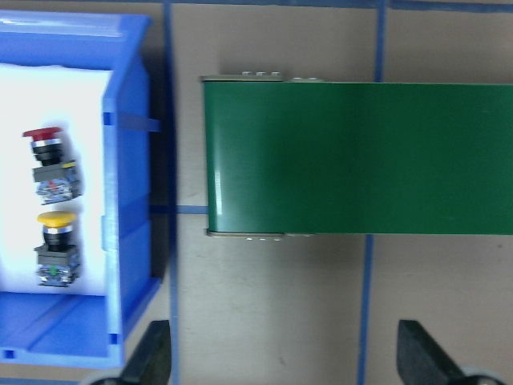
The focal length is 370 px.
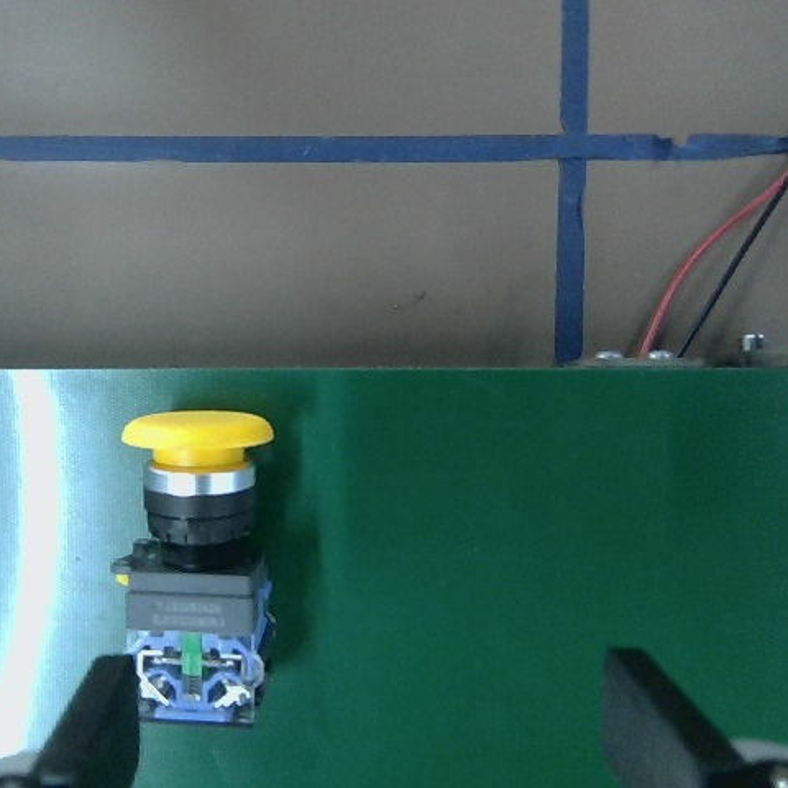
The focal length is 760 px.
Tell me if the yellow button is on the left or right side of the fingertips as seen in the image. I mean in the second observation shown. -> left
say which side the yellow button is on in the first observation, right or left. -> left
